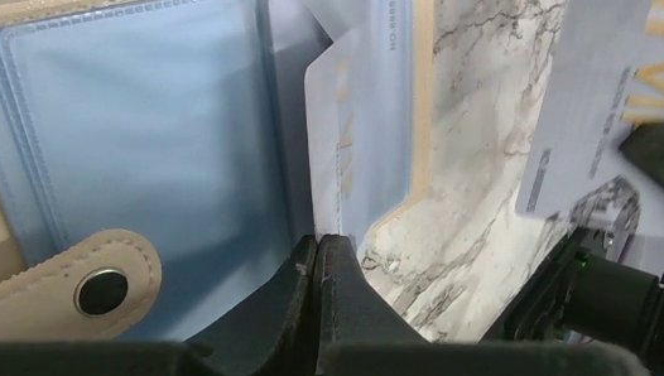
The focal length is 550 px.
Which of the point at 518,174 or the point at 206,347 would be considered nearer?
the point at 206,347

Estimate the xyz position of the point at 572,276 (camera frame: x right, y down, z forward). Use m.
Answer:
(0.184, 0.068, 0.412)

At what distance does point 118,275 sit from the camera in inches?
4.15

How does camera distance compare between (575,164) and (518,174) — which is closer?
(575,164)

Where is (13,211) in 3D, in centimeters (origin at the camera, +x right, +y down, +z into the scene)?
(-6.1, 0.4, 10.6)

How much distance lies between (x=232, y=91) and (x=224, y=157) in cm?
1.6

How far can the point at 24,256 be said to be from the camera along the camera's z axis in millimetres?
109

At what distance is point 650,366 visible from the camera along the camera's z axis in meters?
0.364

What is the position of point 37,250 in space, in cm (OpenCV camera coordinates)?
(-5.8, 1.2, 11.0)

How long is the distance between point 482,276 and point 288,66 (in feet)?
0.699

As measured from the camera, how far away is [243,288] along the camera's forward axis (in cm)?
15.7

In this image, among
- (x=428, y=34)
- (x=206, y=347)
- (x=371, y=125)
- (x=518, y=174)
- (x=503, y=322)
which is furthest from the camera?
(x=503, y=322)

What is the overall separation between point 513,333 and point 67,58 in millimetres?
332

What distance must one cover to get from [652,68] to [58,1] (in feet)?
0.520

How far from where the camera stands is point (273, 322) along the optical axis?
87 mm

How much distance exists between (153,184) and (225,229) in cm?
2.6

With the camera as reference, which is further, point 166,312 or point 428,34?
point 428,34

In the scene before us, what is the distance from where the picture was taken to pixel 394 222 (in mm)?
226

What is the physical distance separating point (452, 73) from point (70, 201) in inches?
6.45

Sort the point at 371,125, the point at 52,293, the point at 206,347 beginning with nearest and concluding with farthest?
1. the point at 206,347
2. the point at 52,293
3. the point at 371,125

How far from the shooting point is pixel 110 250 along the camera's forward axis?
10.3 centimetres

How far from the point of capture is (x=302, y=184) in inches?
6.24

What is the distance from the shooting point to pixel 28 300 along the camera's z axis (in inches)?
3.85
